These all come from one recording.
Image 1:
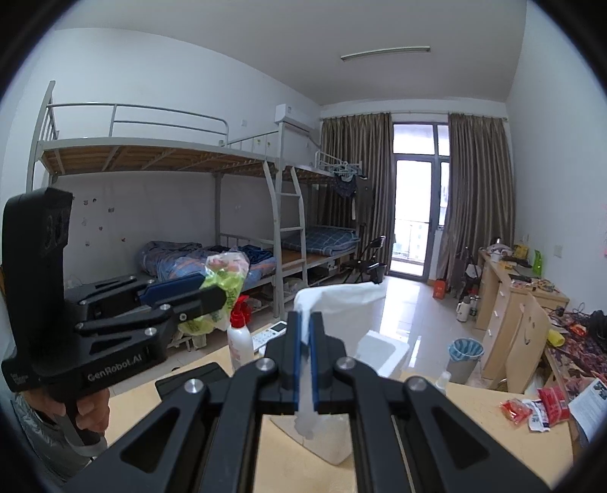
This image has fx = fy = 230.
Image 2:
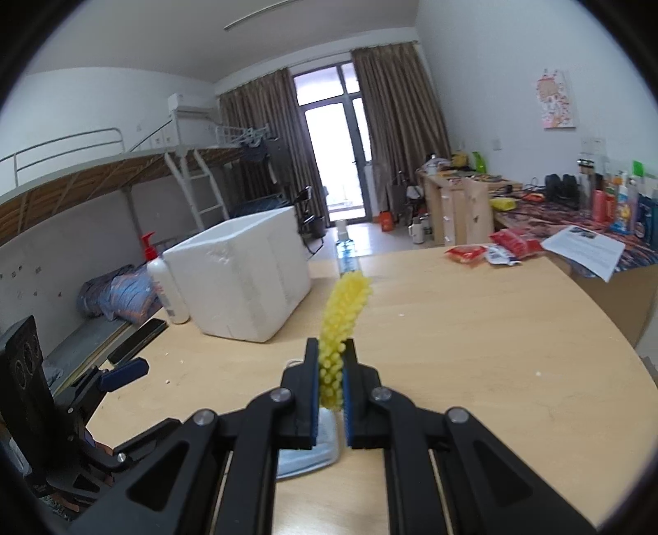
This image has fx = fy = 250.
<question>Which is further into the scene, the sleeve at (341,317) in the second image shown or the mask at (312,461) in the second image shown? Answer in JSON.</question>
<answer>{"result": "mask"}</answer>
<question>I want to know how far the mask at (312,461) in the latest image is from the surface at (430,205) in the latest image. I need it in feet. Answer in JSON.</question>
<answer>{"result_ft": 8.9}</answer>
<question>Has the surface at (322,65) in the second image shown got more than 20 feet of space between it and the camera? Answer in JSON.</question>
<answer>{"result": false}</answer>
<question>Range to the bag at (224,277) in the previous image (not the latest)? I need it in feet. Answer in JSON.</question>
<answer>{"result_ft": 0.6}</answer>
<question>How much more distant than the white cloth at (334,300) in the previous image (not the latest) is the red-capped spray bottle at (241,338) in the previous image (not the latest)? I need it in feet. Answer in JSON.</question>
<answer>{"result_ft": 0.8}</answer>
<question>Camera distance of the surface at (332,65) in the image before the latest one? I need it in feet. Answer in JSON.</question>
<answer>{"result_ft": 7.8}</answer>
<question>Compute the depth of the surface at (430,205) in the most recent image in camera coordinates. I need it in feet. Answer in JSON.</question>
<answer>{"result_ft": 8.1}</answer>
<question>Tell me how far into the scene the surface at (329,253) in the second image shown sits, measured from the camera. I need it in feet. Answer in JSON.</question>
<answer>{"result_ft": 9.6}</answer>
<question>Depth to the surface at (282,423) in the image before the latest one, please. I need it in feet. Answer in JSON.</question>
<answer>{"result_ft": 1.0}</answer>
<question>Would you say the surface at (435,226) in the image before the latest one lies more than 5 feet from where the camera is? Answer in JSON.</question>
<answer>{"result": true}</answer>
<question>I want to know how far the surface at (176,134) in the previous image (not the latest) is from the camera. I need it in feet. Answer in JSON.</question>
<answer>{"result_ft": 6.6}</answer>
